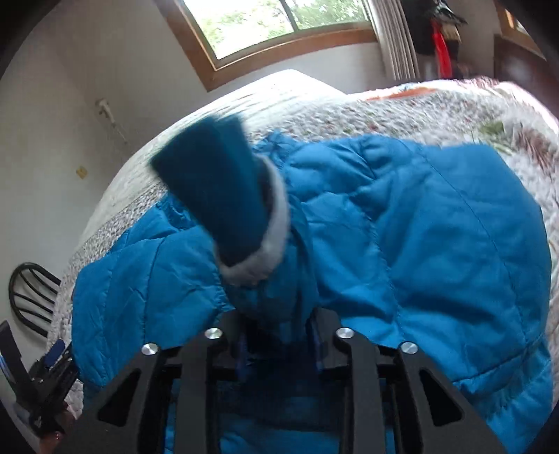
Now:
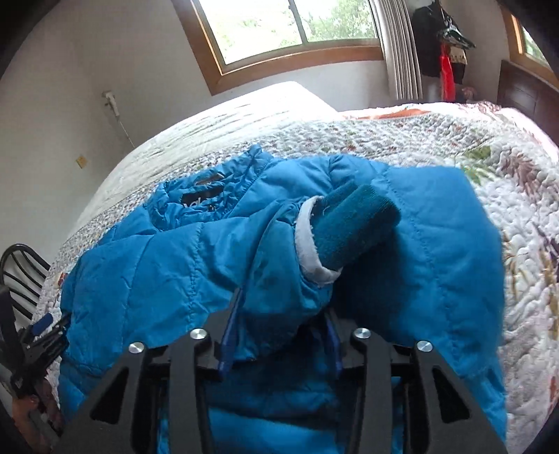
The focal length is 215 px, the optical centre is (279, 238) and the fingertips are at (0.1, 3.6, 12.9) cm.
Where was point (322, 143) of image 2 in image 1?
[343, 125]
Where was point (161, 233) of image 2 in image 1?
[177, 235]
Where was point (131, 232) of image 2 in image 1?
[146, 235]
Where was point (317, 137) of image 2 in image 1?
[335, 119]
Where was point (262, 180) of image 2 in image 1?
[290, 165]
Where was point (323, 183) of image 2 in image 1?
[358, 164]
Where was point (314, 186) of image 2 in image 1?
[351, 168]
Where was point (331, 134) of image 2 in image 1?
[349, 115]
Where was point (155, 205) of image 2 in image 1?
[171, 203]
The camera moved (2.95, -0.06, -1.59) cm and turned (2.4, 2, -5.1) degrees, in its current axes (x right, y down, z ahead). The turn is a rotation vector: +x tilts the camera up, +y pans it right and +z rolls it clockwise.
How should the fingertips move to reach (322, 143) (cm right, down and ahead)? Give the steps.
Match in image 1: (343, 125)
Lens distortion: too large to triangulate
Depth ≈ 28.4 cm
Right of the camera ≈ 6.2 cm
Down from the camera ≈ -13.6 cm
Offset = (right, down, depth) − fingertips = (6.2, -13.6, 28.4) − (0.1, 3.6, 12.9) = (6.1, -17.2, 15.5) cm
Would closing now pinch that exact spot? no
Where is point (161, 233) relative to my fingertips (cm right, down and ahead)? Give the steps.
Match in image 1: (177, 235)
Lens distortion: too large to triangulate
Depth ≈ 18.5 cm
Right of the camera ≈ -11.4 cm
Down from the camera ≈ -0.4 cm
Offset = (right, down, depth) − fingertips = (-11.4, -0.4, 18.5) − (0.1, 3.6, 12.9) = (-11.5, -4.0, 5.6) cm
Would closing now pinch that exact spot? no
